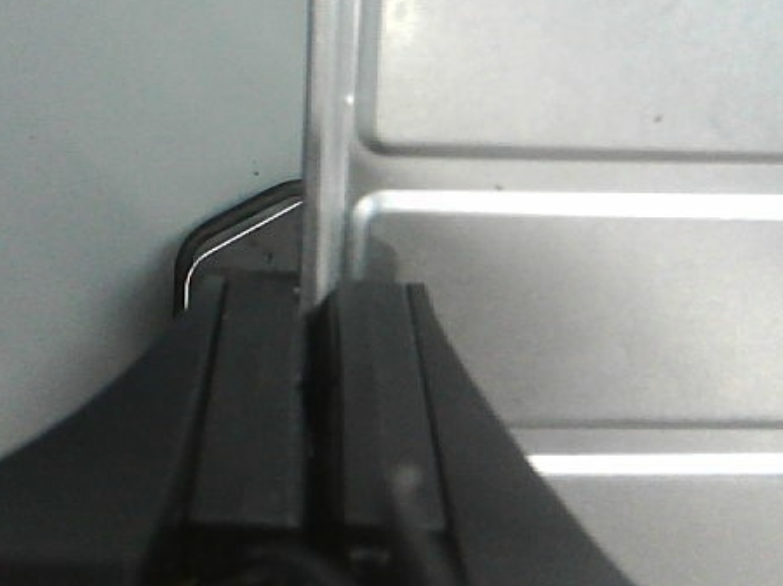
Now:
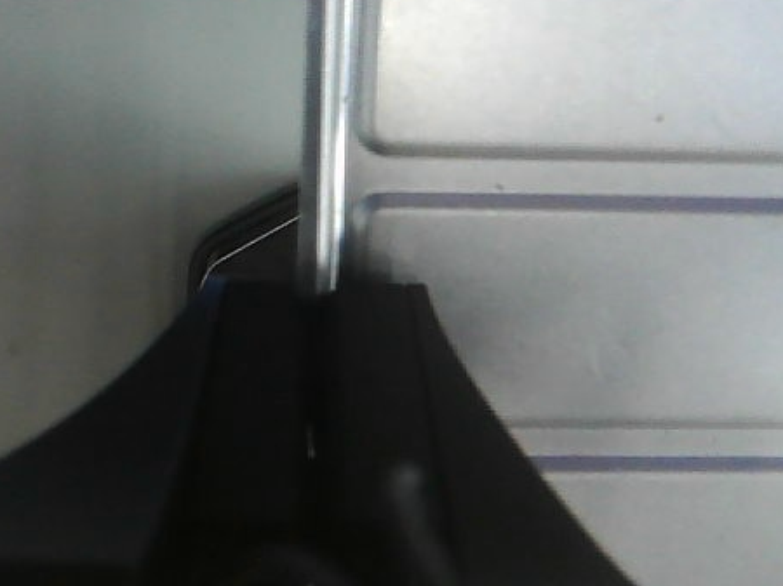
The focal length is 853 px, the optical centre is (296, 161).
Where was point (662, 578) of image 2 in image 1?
[647, 565]
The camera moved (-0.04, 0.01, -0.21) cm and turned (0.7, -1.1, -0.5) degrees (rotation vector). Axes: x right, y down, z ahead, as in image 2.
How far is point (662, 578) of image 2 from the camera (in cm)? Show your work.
In image 1: (647, 565)
Lens distortion: small
With the camera's turn undone = (647, 565) rotated by (-0.7, 1.1, 0.5) degrees = (665, 584)
Shift in y = 584 - 578 = 6 px, too small to triangulate
Depth: about 15.1 cm
